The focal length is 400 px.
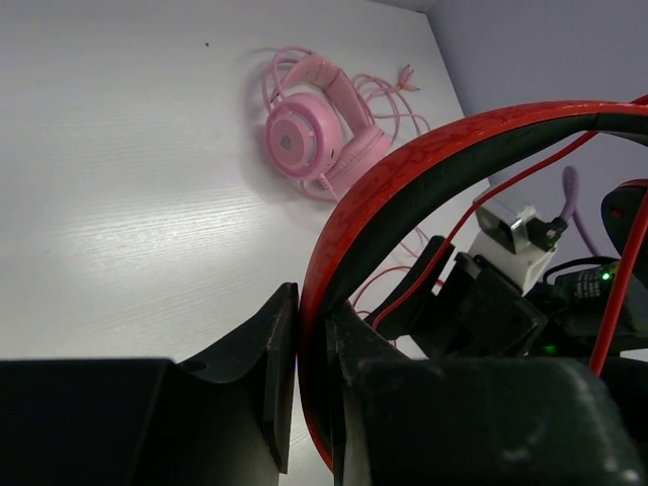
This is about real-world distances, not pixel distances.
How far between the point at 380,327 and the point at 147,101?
14.08 inches

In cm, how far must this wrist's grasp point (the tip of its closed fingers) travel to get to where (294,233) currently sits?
36.8

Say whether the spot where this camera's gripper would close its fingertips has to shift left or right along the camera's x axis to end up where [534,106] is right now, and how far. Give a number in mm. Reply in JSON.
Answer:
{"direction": "right", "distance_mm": 64}

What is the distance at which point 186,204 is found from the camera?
44.2 cm

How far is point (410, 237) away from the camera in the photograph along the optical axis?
0.636m

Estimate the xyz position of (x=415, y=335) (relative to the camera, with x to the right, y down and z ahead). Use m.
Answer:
(0.081, 0.079, 0.362)

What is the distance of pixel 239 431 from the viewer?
57mm

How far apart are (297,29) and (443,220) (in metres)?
0.394

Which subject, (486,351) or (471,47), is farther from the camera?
(471,47)

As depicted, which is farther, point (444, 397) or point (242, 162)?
point (242, 162)

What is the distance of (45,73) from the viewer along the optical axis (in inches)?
15.44

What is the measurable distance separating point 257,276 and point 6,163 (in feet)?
0.860

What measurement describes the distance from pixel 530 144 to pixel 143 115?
0.438 m

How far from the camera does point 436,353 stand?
0.341 meters

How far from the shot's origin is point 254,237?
480mm

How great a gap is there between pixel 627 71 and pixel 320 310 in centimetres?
75.8

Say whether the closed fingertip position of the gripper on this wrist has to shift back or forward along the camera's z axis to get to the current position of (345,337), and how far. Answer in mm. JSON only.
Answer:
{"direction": "back", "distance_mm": 58}

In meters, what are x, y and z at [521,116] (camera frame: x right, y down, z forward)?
(0.052, -0.035, 0.105)

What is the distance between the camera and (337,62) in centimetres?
64.5

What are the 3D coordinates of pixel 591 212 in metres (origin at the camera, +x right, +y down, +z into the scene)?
(0.474, -0.065, 0.701)

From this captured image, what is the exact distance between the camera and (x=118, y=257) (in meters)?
0.389

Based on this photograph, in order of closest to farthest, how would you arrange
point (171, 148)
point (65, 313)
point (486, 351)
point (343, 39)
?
point (486, 351) → point (65, 313) → point (171, 148) → point (343, 39)

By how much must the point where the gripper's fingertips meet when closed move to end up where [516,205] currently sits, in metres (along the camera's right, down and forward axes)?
(0.141, -0.047, 0.131)

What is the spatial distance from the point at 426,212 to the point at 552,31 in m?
0.774

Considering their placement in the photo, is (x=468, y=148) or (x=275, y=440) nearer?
(x=275, y=440)

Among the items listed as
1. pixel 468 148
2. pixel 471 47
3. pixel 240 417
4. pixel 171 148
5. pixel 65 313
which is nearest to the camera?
pixel 240 417

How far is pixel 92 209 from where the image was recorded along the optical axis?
386 millimetres
